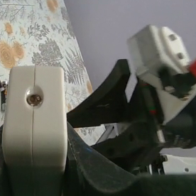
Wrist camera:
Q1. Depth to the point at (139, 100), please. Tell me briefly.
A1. Roughly 26.7 cm from the viewpoint.

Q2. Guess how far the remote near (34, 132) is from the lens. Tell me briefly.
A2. The remote near (34, 132) sits about 7.9 cm away.

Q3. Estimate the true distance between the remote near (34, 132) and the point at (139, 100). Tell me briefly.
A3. It comes to 19.6 cm.

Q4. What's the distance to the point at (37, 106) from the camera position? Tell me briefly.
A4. About 8.6 cm.

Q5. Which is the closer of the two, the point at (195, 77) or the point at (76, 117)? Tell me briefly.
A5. It looks like the point at (195, 77) is nearer.

